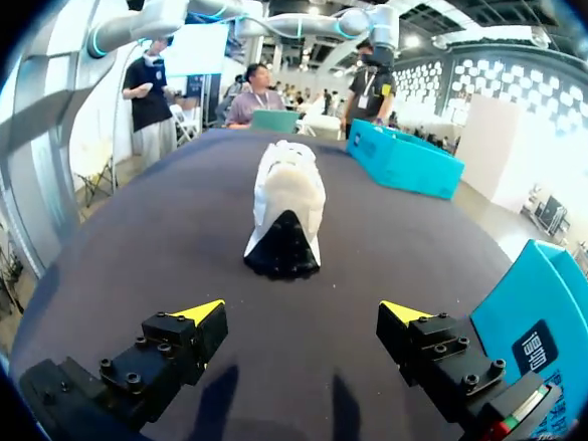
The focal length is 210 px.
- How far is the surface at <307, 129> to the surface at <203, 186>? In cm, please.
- 226.8 cm
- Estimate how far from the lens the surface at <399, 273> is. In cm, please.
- 26.4 cm
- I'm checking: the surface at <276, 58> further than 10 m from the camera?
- no
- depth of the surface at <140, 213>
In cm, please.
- 30.4 cm
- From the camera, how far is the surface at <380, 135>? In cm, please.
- 53.3 cm
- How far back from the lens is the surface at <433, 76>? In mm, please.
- 4151 mm
